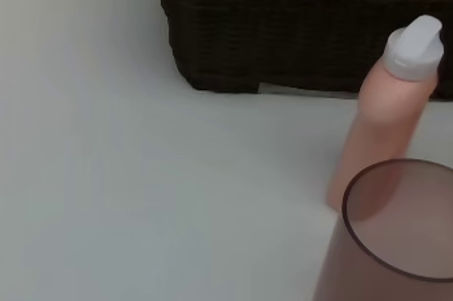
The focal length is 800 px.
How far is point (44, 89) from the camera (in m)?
0.520
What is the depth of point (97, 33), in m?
0.555
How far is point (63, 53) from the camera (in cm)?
54.1
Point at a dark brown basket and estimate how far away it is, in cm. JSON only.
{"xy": [323, 55], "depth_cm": 49.2}
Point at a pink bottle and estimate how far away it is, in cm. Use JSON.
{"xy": [389, 106], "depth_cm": 40.7}
